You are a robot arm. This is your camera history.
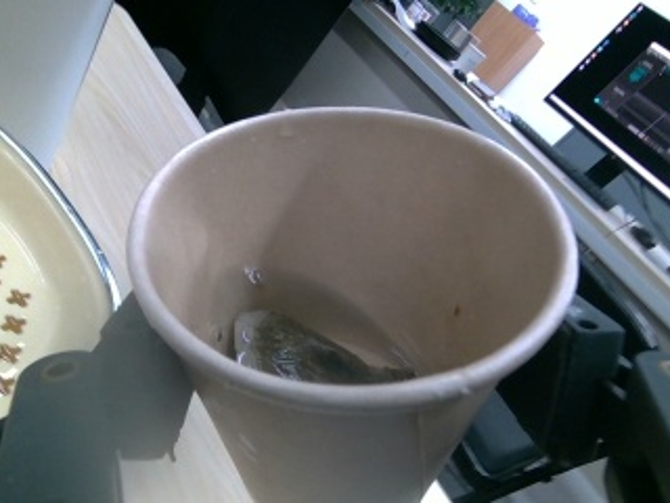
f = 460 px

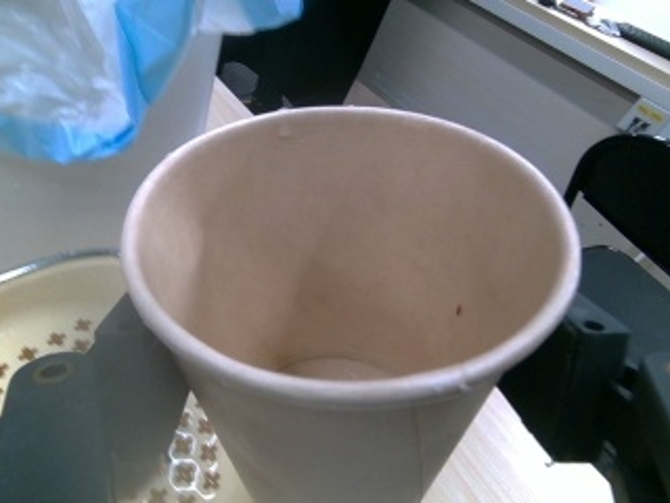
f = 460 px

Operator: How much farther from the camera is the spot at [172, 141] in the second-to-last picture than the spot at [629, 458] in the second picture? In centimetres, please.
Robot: 39.7
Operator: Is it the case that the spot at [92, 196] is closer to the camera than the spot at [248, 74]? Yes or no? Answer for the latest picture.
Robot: yes
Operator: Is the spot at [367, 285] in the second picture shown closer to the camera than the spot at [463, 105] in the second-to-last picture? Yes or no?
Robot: yes
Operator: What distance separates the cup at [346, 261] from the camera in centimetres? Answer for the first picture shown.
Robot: 13.2
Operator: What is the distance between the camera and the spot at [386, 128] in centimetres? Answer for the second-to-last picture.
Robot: 9.7
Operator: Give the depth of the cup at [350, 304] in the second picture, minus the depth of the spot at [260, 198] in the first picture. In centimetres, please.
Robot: 4.2
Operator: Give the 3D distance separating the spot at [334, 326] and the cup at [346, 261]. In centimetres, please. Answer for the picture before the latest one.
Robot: 2.7
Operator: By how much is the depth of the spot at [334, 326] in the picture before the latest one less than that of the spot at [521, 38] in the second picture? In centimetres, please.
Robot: 125.0
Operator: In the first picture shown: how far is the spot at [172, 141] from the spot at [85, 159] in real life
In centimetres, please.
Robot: 11.3
